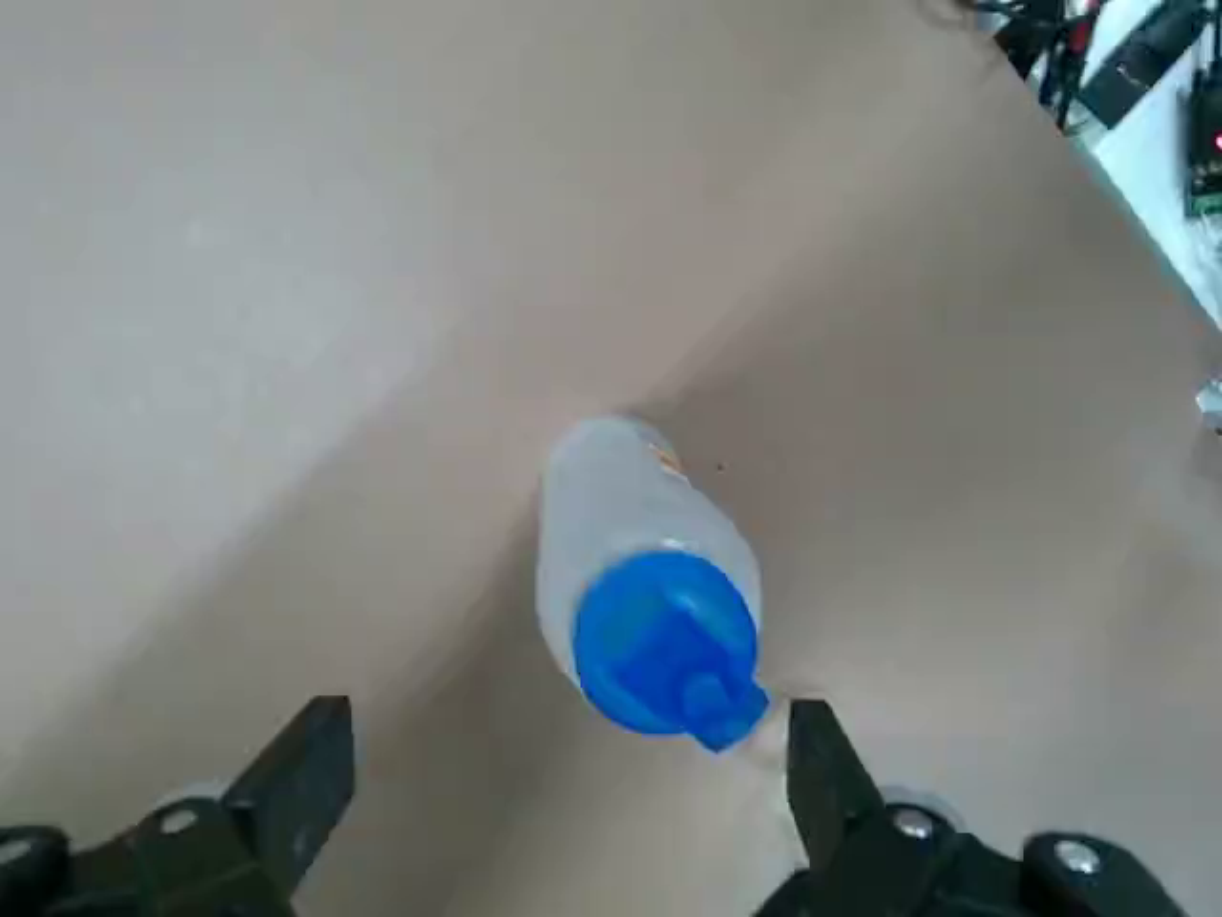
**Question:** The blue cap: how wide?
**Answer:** about 5.9cm

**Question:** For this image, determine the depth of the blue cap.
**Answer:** about 23.9cm

